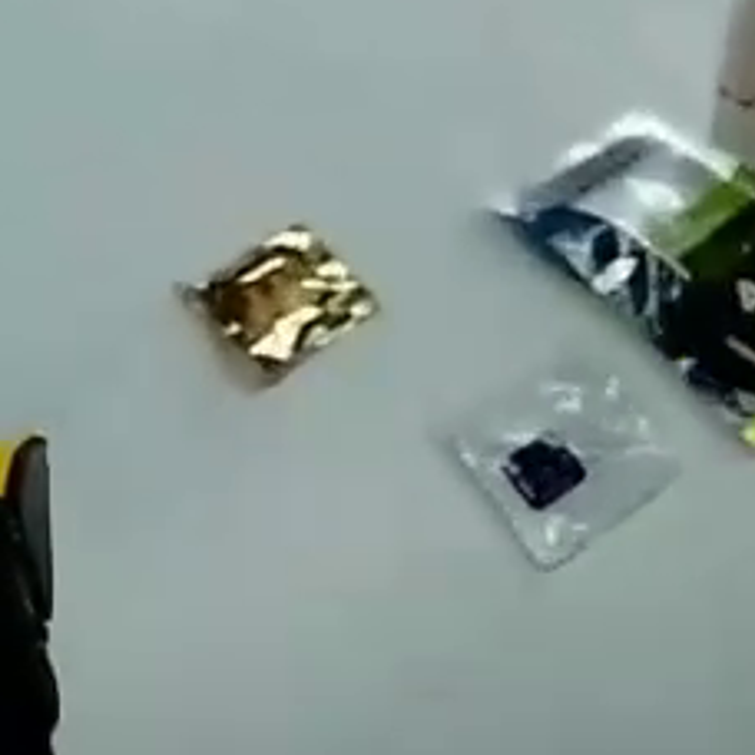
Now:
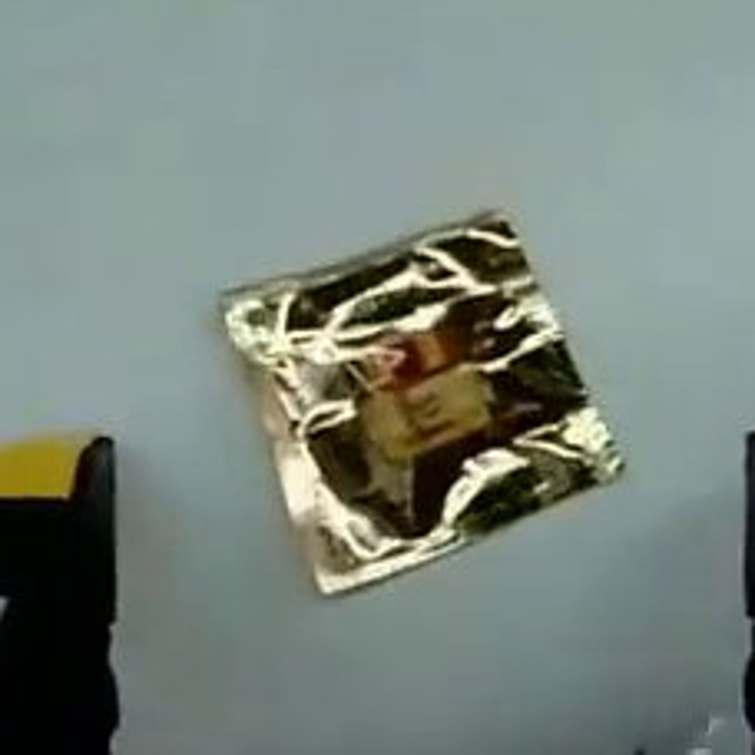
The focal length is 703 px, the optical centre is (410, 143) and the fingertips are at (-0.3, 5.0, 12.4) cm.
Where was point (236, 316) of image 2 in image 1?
[181, 293]
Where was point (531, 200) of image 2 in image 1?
[316, 211]
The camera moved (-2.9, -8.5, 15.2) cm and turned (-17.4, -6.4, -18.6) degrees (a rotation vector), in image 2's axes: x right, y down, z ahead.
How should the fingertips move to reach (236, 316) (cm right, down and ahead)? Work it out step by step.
Match in image 1: (181, 293)
Lens distortion: small
With the camera's turn undone = (181, 293) rotated by (17.4, 6.4, 18.6) degrees = (265, 14)
Disparity in y = 14 - 316 = -302 px
Pixels from centre = 14 - 143 = -129 px
Depth = (focal length * move down - pixels from centre * move ahead) / disparity = (703 * (-8.5) - (-129) * 15.2) / (-302) = (-5975.5 - (-1960.8)) / (-302) = -4014.7 / (-302) = 13.3 cm
Right of the camera ≈ -3.4 cm
Down from the camera ≈ 3.4 cm
From the fingertips = (right, down, depth) - fingertips = (-3.4, 3.4, 13.3) - (-0.3, 5.0, 12.4) = (-3.1, -1.6, 0.9) cm
Is that point where the fingertips would close? maybe
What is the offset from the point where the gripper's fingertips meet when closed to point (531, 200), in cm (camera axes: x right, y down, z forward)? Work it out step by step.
Match in image 1: (316, 211)
Lens distortion: small
With the camera's turn undone = (316, 211) rotated by (17.4, 6.4, 18.6) degrees = (411, -22)
Disparity in y = -22 - 200 = -222 px
Pixels from centre = -22 - 143 = -165 px
Depth = (focal length * move down - pixels from centre * move ahead) / disparity = (703 * (-8.5) - (-165) * 15.2) / (-222) = (-5975.5 - (-2508)) / (-222) = -3467.5 / (-222) = 15.6 cm
Right of the camera = (x - centre x) * depth / focal length = (531 - 410) * 15.6 / 703 = 2.7 cm
Down from the camera = (y - centre y) * depth / focal length = (200 - 143) * 15.6 / 703 = 1.3 cm
From the fingertips = (right, down, depth) - fingertips = (2.7, 1.3, 15.6) - (-0.3, 5.0, 12.4) = (3.0, -3.7, 3.2) cm
Is that point where the fingertips would close? no
